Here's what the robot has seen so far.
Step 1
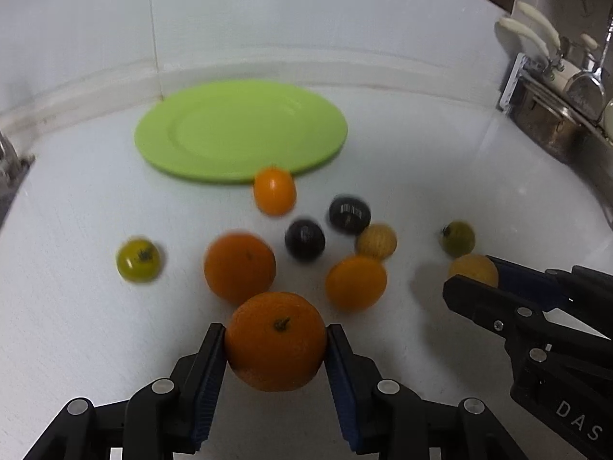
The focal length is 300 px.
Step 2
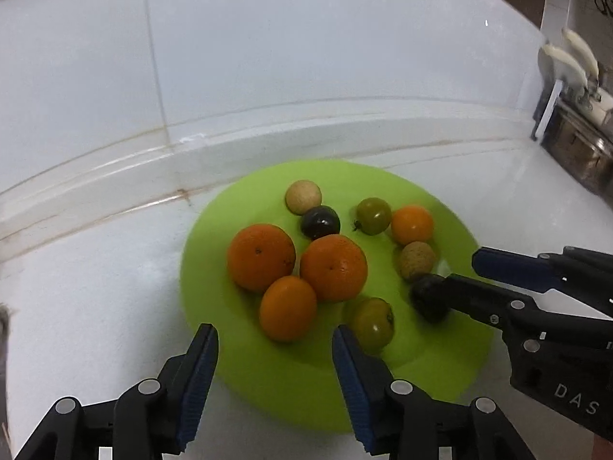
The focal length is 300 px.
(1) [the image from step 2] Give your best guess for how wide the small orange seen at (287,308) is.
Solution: 28 mm.
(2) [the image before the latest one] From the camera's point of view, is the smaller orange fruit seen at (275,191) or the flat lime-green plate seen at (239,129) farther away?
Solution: The flat lime-green plate.
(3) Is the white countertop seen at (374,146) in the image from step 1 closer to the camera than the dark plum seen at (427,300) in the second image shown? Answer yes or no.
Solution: No.
